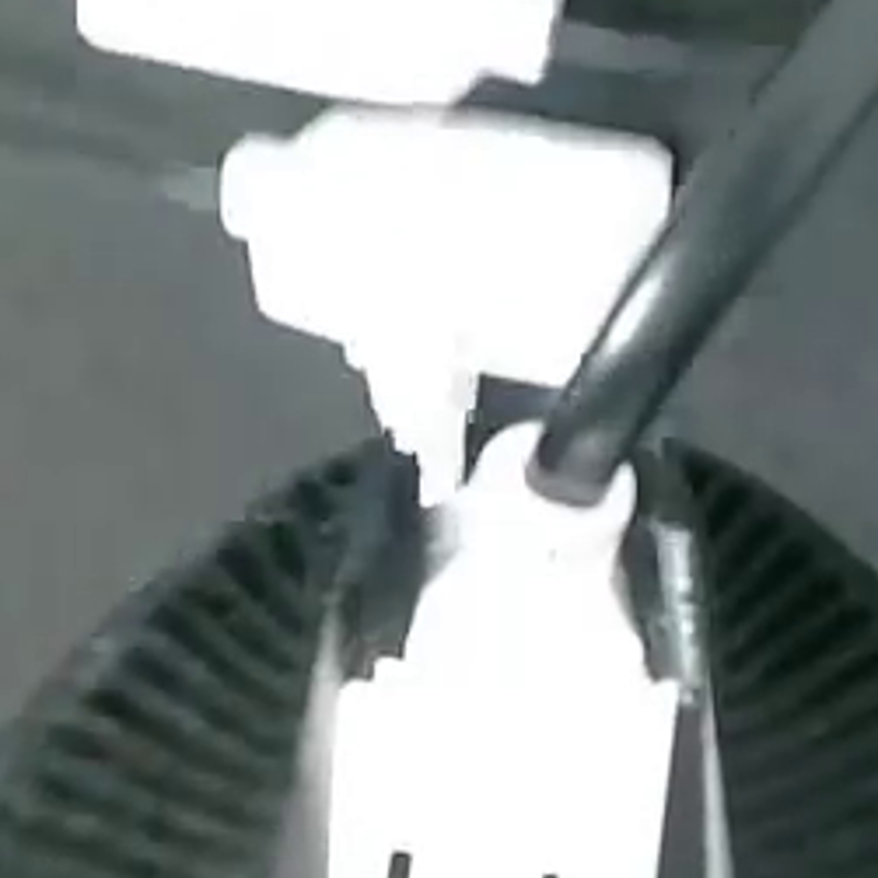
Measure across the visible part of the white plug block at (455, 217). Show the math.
True span ≈ 4.3 cm
Edges: (319, 339), (562, 122)
Span in pixels = √((562 − 319)² + (339 − 122)²) = 326 px
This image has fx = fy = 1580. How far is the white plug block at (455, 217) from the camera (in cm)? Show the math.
Depth = focal length × true span / span in pixels = 1580 × 4.3 / 326 = 20.8 cm
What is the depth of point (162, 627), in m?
0.104
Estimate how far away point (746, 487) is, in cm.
12.6
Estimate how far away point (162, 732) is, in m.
0.096
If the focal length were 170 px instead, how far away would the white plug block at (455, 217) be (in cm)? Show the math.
Depth = focal length × true span / span in pixels = 170 × 4.3 / 326 = 2.2 cm
